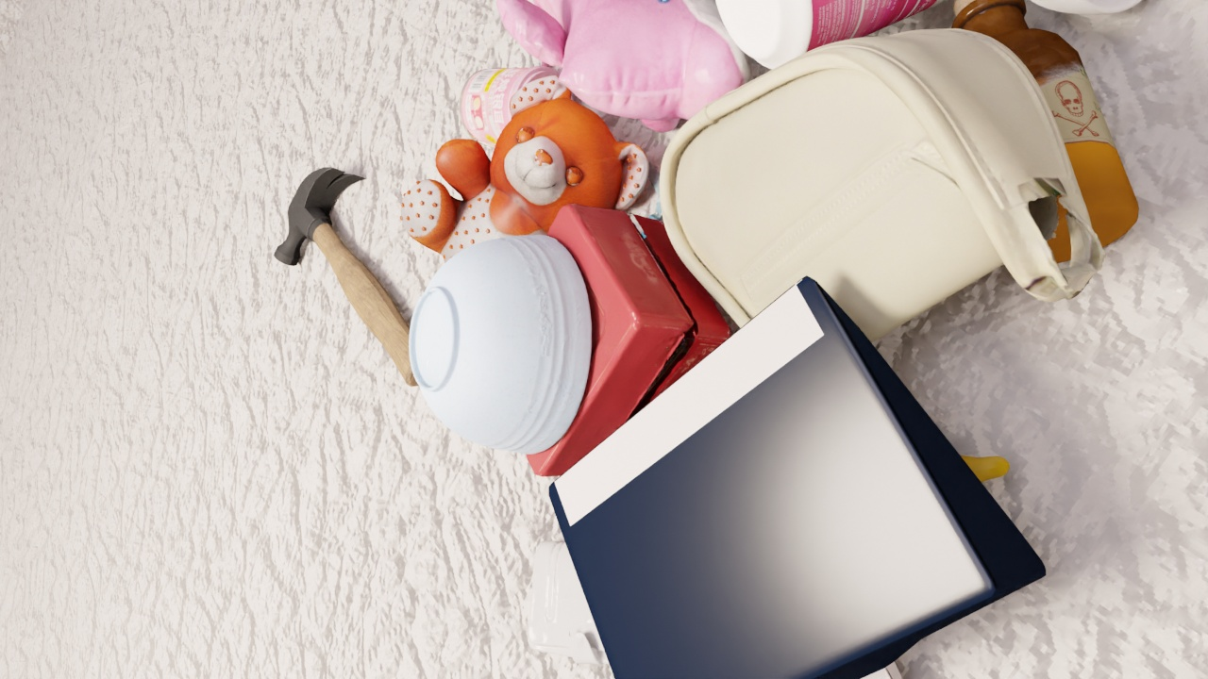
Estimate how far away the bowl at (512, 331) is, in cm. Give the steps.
Edges: (508, 236), (508, 452)
True size: about 14.2 cm
Size in the image = 452 - 236 = 216 px
Focal length: about 870 px
Distance = focal length * true size / size in the image = 870 * 14.2 / 216 = 57.2 cm
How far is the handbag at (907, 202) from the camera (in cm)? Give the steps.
Edges: (661, 188), (1082, 190)
True size: about 23.0 cm
Size in the image = sqrt((1082 - 661)^2 + (190 - 188)^2) = 421 px
Distance = focal length * true size / size in the image = 870 * 23.0 / 421 = 47.5 cm
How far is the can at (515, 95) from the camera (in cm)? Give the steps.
Edges: (467, 132), (551, 68)
True size: about 8.9 cm
Size in the image = sqrt((551 - 467)^2 + (132 - 68)^2) = 106 px
Distance = focal length * true size / size in the image = 870 * 8.9 / 106 = 73.0 cm
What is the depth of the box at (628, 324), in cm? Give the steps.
Edges: (567, 205), (567, 470)
True size: about 18.2 cm
Size in the image = 470 - 205 = 265 px
Distance = focal length * true size / size in the image = 870 * 18.2 / 265 = 59.8 cm
